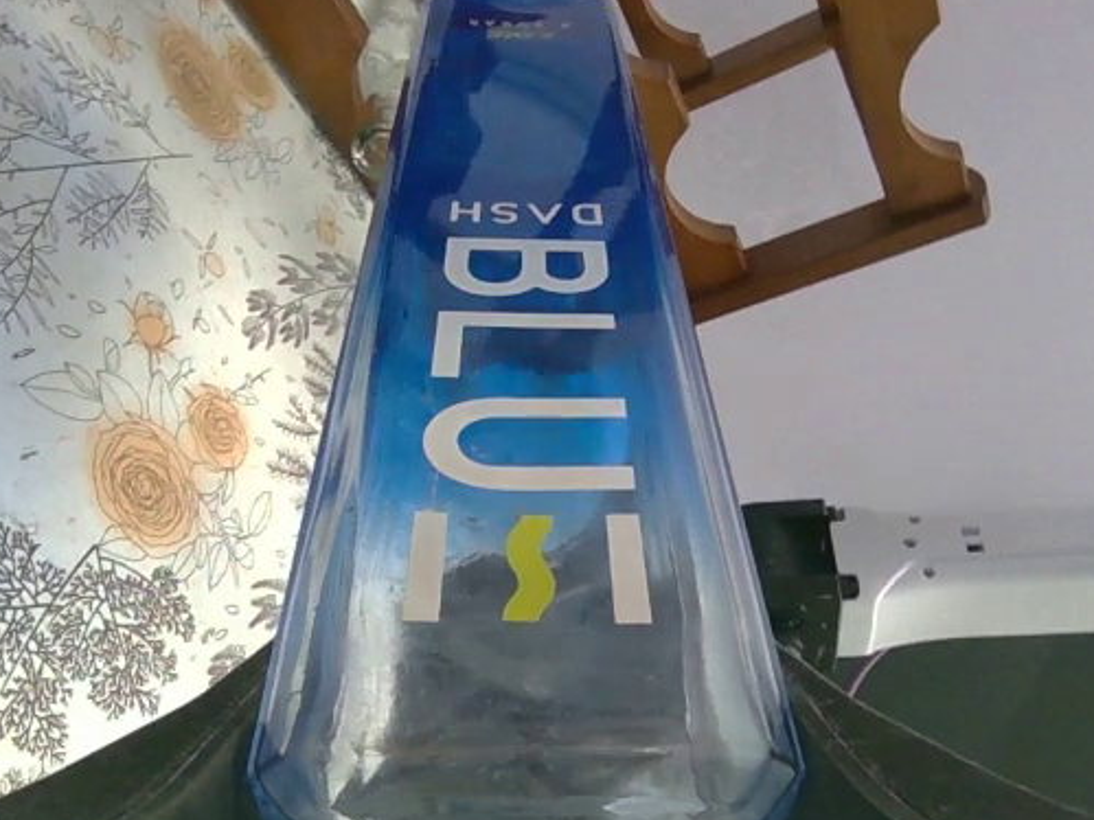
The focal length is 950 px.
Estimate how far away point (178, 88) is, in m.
0.342
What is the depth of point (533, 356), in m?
0.147
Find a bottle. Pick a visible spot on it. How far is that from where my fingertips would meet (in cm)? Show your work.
Where the fingertips would meet: at (535, 644), depth ≈ 14.9 cm
Bottle: at (527, 761), depth ≈ 9.8 cm
Ahead = object depth - fingertip depth = 9.8 - 14.9 = -5.1 cm
Right of the fingertips ≈ 0.0 cm
Down from the fingertips ≈ 0.6 cm
Total distance = √(ahead² + right² + down²) = √((-5.1)² + 0.0² + 0.6²) = 5.1 cm
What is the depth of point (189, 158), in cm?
33.6
